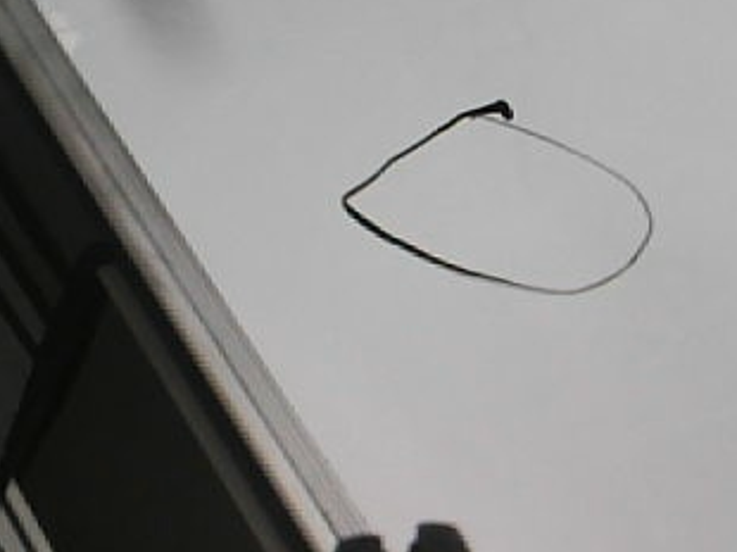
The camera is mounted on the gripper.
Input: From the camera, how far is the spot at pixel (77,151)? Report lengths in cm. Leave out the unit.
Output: 44.4
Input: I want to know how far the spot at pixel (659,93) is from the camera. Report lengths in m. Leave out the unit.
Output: 0.406
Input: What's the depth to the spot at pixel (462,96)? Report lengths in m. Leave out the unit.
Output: 0.422
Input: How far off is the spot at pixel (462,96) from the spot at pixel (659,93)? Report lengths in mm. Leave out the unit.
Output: 70
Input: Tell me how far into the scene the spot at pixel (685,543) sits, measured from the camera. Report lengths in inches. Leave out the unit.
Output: 14.8
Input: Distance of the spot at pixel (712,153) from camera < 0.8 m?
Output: yes
